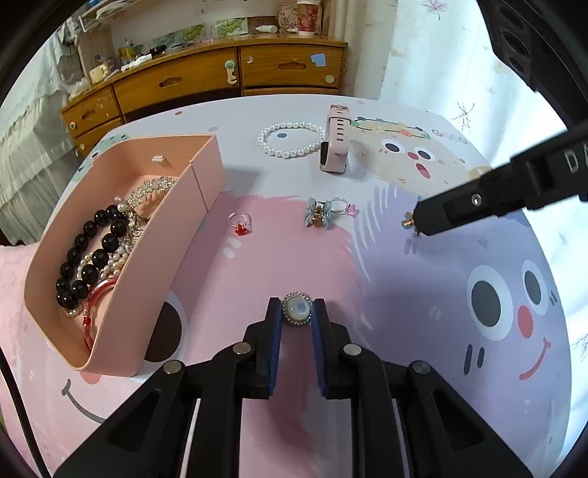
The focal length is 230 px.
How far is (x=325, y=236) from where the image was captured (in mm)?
158

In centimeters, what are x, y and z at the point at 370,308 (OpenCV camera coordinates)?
(4.8, 3.6, 13.1)

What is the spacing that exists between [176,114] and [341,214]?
0.305 metres

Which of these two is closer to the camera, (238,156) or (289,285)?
(289,285)

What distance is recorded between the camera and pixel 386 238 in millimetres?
158

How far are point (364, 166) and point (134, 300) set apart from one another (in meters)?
0.216

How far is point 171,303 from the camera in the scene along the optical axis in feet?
0.421

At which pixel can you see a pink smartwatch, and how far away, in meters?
(336, 147), 0.153 meters

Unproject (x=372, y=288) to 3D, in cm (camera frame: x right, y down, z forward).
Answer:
(5.1, 2.5, 13.8)

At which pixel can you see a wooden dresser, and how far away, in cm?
(206, 79), 55.1 cm

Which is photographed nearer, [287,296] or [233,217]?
[287,296]

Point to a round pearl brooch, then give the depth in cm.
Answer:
[297,311], 12.6 cm

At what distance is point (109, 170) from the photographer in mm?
159

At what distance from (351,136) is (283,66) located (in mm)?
563

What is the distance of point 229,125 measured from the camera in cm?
24.2

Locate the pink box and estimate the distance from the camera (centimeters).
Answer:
(200, 177), 14.3 centimeters

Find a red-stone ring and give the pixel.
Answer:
(241, 223)

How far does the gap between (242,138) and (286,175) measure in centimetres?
8.4

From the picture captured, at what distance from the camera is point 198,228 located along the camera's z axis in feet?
0.521

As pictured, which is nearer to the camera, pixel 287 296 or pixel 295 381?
pixel 295 381

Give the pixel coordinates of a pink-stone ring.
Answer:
(343, 206)

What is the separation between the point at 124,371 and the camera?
0.091 meters

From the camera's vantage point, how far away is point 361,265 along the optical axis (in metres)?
0.146
